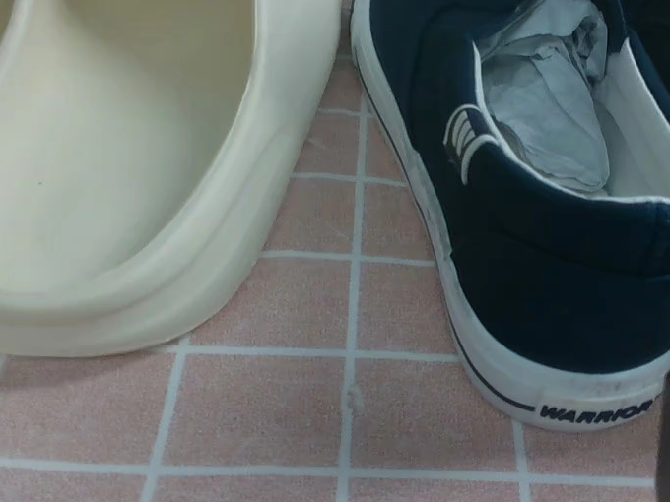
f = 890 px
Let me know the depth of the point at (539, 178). I'd estimate 0.219 meters.
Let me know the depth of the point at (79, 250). I'd estimate 0.278 meters.
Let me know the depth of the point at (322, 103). I'd estimate 0.363 meters.
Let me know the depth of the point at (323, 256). I'd estimate 0.305 meters.
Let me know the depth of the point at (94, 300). I'd estimate 0.254 meters.
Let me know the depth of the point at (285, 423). I'd estimate 0.260 meters.
